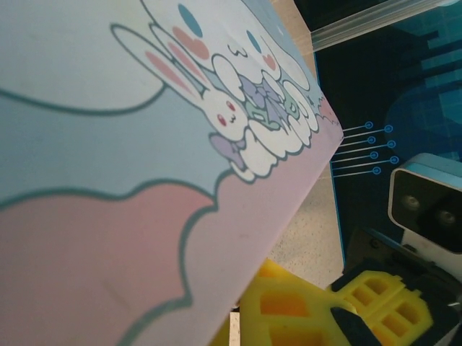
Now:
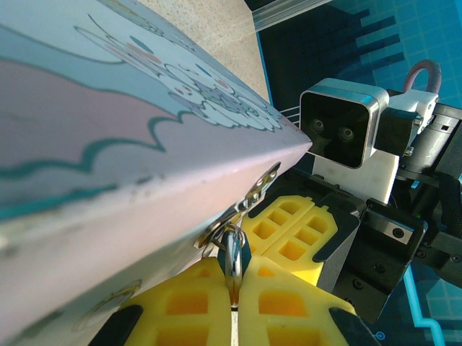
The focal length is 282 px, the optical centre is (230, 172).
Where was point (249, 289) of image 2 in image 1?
moved
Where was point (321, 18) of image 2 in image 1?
[383, 39]
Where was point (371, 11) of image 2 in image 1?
[440, 33]
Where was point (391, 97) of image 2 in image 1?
out of view
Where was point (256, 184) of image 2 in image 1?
moved
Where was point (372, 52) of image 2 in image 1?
[440, 75]
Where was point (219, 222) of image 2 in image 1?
moved
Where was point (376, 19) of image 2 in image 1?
[446, 41]
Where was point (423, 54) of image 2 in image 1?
out of view
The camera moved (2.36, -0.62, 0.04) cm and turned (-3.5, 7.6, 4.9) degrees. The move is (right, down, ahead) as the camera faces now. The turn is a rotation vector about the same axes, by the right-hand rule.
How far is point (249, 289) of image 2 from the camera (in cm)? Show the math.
Same point in image 1: it moved, so can't triangulate
Depth by eye ≈ 7.0 cm
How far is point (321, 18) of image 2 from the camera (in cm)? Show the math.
Same point in image 1: (383, 39)
Lens distortion: small
Corrected for the turn = (383, 39) rotated by (3.5, -7.6, -4.9) degrees = (330, 15)
Disparity in x = 330 - 321 = 9 px, too small to triangulate
Depth by eye ≈ 68.5 cm
